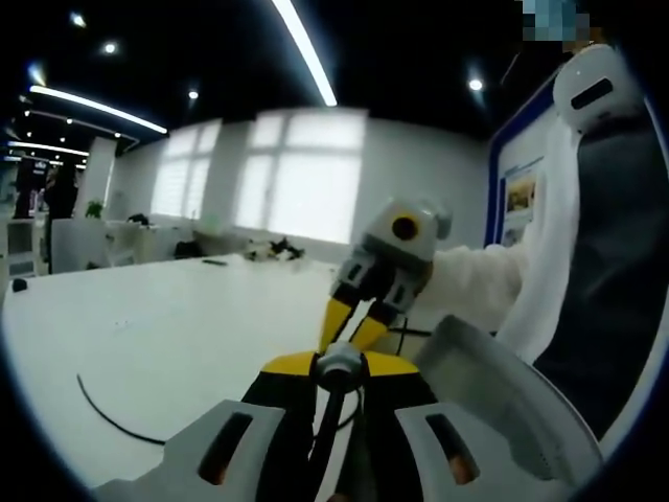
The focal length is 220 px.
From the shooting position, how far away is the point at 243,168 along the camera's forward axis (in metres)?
2.540

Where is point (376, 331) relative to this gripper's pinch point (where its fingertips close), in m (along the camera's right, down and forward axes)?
(0.029, 0.006, 0.060)

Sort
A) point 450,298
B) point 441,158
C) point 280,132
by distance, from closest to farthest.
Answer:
point 450,298 → point 441,158 → point 280,132

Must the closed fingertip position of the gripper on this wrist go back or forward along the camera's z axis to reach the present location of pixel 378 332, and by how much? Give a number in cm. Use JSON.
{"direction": "forward", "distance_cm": 6.0}

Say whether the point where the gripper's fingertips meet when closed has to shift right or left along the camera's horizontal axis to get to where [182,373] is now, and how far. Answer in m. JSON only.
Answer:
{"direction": "left", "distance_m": 0.304}

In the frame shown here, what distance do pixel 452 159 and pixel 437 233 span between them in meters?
2.541

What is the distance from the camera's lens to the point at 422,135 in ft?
7.220

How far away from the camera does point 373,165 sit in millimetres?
2322

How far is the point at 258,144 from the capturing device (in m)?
2.493

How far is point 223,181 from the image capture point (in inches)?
101.85

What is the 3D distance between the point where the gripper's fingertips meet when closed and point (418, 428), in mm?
72

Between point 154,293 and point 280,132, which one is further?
point 280,132

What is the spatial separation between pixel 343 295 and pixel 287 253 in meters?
1.715

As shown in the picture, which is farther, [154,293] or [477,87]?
[477,87]

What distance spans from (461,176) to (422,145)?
0.571 metres

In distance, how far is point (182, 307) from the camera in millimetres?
573

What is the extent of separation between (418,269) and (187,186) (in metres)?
3.544

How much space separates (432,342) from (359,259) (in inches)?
7.02

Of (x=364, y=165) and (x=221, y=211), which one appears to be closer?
(x=364, y=165)

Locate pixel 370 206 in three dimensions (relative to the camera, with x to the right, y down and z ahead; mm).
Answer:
(359, -516, 2368)

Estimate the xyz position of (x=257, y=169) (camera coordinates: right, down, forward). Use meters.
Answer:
(-1.004, -1.051, 2.514)

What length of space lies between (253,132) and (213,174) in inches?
31.48

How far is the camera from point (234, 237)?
2.528 metres

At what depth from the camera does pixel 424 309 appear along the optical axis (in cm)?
30.2

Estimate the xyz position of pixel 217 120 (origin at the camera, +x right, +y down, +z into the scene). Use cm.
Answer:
(-181.1, -201.1, 254.9)

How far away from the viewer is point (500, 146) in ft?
5.822

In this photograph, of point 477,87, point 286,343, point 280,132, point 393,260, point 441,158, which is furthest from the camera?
point 280,132
